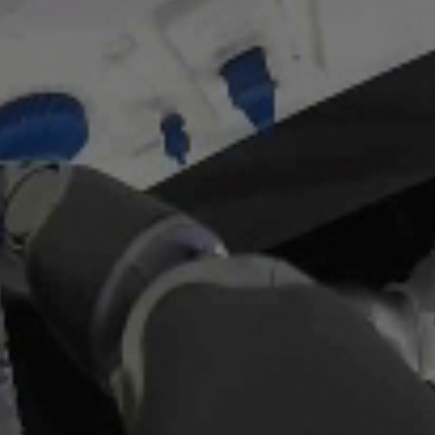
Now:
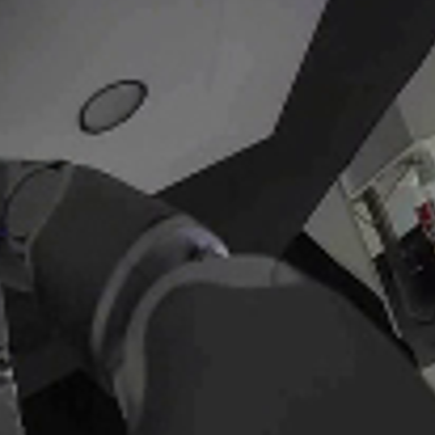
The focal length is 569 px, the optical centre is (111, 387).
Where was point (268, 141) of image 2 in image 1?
out of view
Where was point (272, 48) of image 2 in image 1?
out of view
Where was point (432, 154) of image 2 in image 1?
out of view
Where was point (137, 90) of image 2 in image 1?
out of view
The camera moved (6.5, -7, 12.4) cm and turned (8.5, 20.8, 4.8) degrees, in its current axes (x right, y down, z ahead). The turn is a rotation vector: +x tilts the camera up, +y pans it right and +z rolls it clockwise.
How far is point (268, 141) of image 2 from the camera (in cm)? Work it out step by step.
Match in image 1: out of view, so can't triangulate
Depth ≈ 27.2 cm
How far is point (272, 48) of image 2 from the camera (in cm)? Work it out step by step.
Match in image 1: out of view, so can't triangulate
Depth ≈ 18.4 cm
